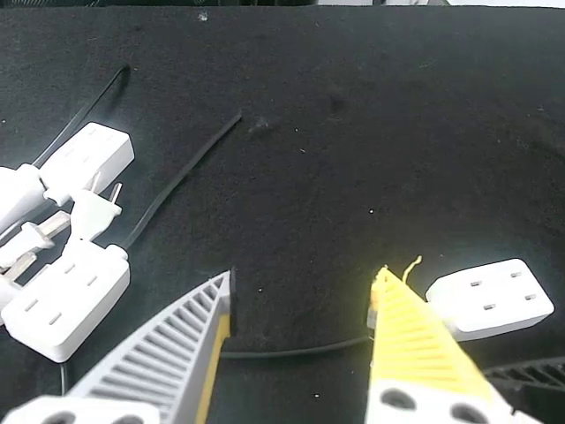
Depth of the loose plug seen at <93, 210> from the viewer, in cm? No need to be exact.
21 centimetres.
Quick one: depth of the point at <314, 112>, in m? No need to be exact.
0.29 metres.
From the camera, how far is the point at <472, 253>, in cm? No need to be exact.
22 centimetres.
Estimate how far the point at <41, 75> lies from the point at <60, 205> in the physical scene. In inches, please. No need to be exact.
5 inches.
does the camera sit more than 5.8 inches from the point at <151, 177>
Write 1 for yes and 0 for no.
1
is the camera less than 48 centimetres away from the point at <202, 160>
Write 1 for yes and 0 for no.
1
